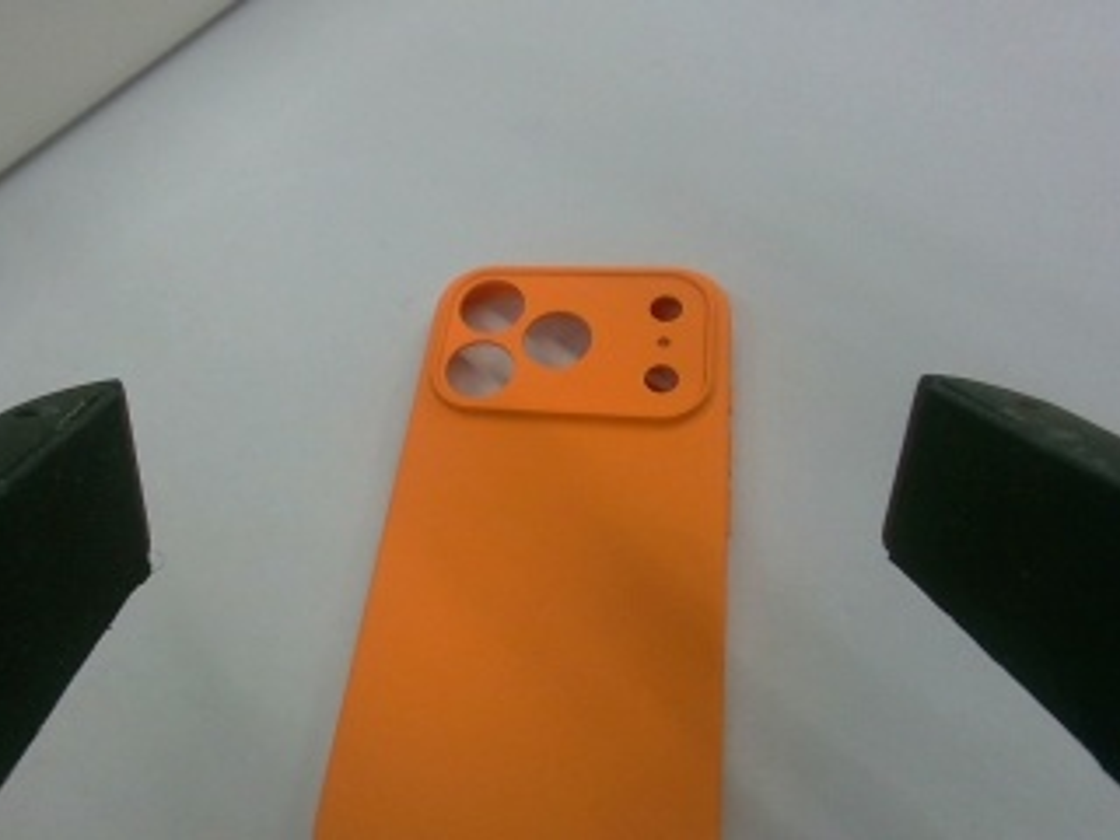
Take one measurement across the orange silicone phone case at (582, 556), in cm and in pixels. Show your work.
Physical size ≈ 7.3 cm
Edge pixels: (380, 551), (723, 560)
Size in the image = √((723 - 380)² + (560 - 551)²) = 343 px
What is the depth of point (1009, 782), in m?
0.14
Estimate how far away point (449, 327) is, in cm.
19.6
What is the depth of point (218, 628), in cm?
18.1
